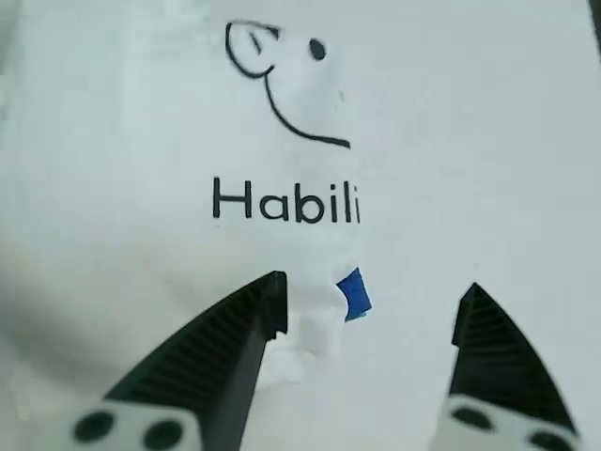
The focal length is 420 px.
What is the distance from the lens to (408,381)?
264mm

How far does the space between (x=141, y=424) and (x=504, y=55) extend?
0.31m

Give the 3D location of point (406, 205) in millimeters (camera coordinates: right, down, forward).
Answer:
(62, -13, 271)

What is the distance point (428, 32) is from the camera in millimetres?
279

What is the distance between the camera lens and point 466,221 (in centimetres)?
27.9

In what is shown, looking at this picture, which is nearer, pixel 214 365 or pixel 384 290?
pixel 214 365

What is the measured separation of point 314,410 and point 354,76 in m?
0.20

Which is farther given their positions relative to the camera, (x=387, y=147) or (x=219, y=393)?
(x=387, y=147)

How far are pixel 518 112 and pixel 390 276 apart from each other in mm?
146

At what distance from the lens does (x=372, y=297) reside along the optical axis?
262 millimetres

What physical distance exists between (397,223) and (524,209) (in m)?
0.09

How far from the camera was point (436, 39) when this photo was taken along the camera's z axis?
28.0 cm

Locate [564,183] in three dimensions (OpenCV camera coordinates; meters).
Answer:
(0.178, -0.029, 0.296)

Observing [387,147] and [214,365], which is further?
[387,147]

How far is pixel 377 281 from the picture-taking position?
264mm

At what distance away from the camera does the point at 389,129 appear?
0.27 m

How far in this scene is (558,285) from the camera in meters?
0.29

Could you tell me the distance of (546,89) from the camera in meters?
0.30

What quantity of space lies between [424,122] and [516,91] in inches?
2.87

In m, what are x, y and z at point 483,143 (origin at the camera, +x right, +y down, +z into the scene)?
(0.117, -0.055, 0.285)

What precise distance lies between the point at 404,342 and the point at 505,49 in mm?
210
